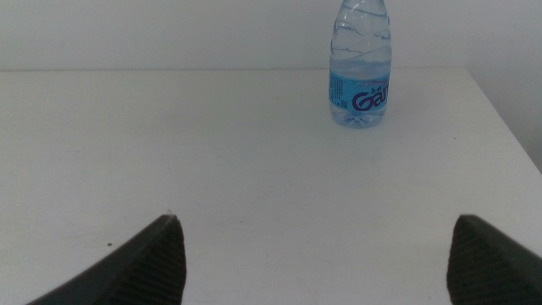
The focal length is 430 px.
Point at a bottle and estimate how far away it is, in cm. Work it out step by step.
Position in the image: (359, 60)
Opposite edges: (331, 44), (391, 48)
Size in the image = √((391 - 331)² + (48 - 44)²) = 60 px
Actual size ≈ 6.1 cm
Depth = focal length · actual size / size in the image = 430 · 6.1 / 60 = 43.7 cm
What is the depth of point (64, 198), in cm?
38.6
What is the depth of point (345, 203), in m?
0.374
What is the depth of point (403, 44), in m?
0.604
